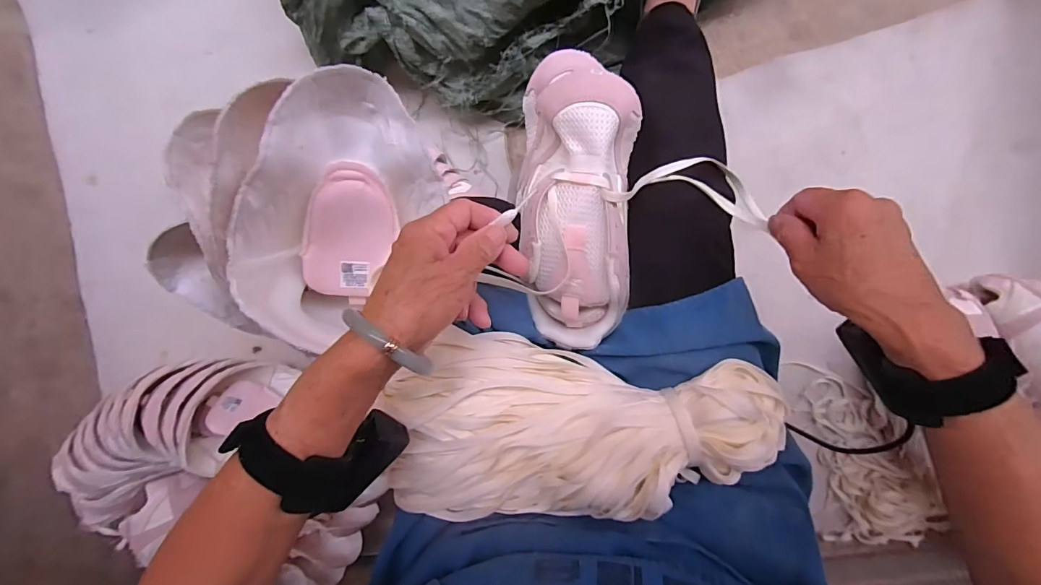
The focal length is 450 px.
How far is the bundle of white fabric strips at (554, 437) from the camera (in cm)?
35.1
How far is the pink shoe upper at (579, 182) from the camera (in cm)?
40.3
